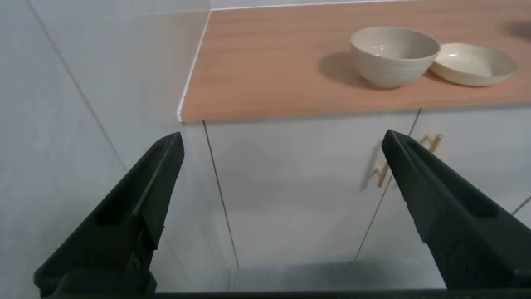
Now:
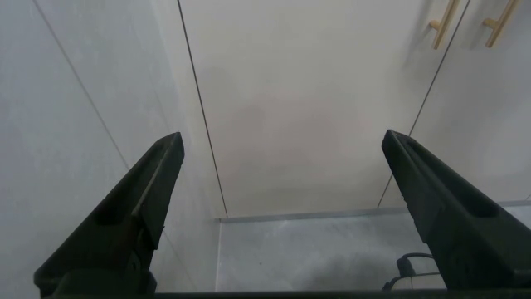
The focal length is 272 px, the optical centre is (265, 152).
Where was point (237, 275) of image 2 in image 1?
out of view
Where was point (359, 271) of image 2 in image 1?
out of view
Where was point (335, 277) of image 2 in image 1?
out of view
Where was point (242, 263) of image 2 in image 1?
out of view
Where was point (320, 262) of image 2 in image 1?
out of view
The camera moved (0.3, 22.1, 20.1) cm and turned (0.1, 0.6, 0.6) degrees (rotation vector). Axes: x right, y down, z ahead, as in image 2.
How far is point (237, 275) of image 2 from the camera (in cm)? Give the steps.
In image 1: out of view, so can't triangulate
Depth by eye ≈ 69.9 cm
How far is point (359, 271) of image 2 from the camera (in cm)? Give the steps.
In image 1: out of view, so can't triangulate
Depth by eye ≈ 71.5 cm
